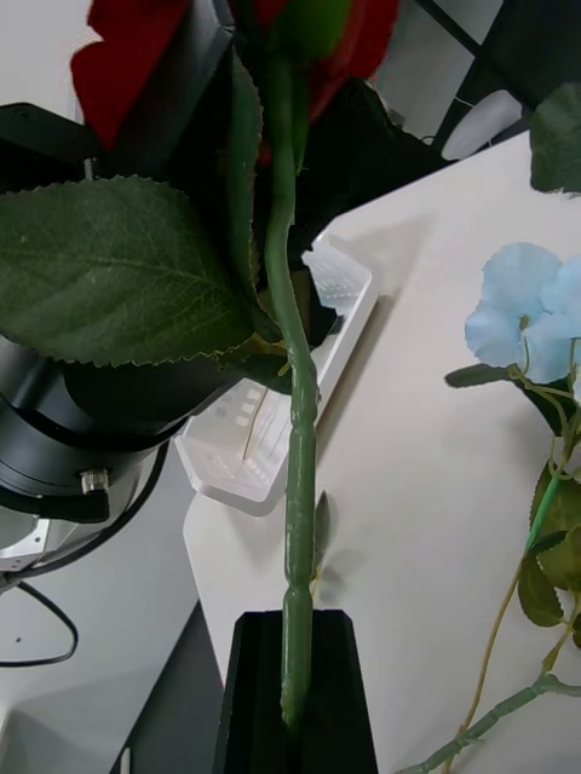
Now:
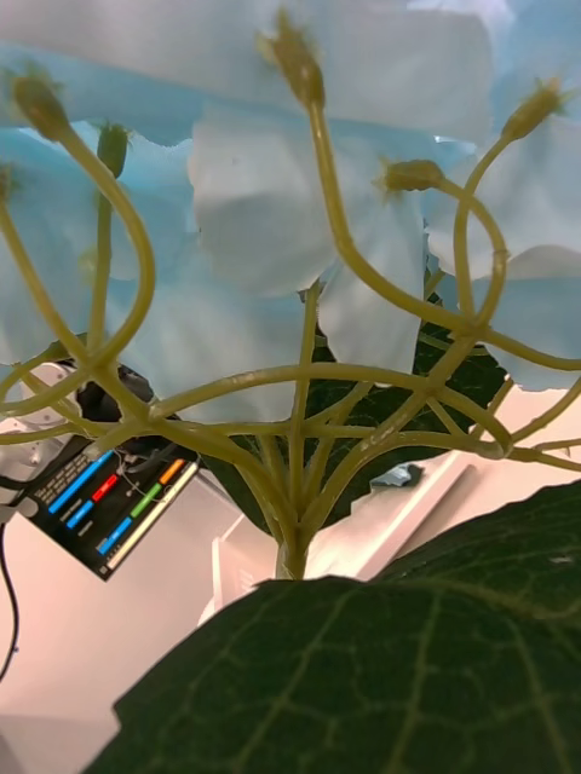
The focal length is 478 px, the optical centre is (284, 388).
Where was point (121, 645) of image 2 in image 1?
[121, 601]
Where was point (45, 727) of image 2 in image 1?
[72, 694]
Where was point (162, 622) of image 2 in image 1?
[153, 568]
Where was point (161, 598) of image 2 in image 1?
[145, 547]
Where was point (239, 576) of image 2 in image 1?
[204, 460]
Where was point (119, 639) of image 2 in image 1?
[116, 596]
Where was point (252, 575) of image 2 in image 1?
[217, 460]
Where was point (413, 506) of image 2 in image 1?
[338, 342]
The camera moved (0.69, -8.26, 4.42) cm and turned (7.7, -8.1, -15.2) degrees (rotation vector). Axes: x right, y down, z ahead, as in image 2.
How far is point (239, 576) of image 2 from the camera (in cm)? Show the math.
In image 1: (204, 460)
Lens distortion: small
Without the rotation = (204, 460) rotated by (-7.7, 8.1, 15.2) degrees = (246, 510)
Parallax in y = 510 - 576 = -66 px
Pixels from centre = 510 - 388 = 122 px
Depth = (focal length × move down - pixels from centre × move ahead) / parallax = (478 × (-8.26) - 122 × 4.42) / (-66) = (-3948.28 - 539.24) / (-66) = -4487.52 / (-66) = 68.0 cm
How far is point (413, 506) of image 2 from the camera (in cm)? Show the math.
In image 1: (338, 342)
Lens distortion: small
Without the rotation = (338, 342) rotated by (-7.7, 8.1, 15.2) degrees = (409, 431)
Parallax in y = 431 - 506 = -75 px
Pixels from centre = 431 - 388 = 43 px
Depth = (focal length × move down - pixels from centre × move ahead) / parallax = (478 × (-8.26) - 43 × 4.42) / (-75) = (-3948.28 - 190.06) / (-75) = -4138.34 / (-75) = 55.2 cm
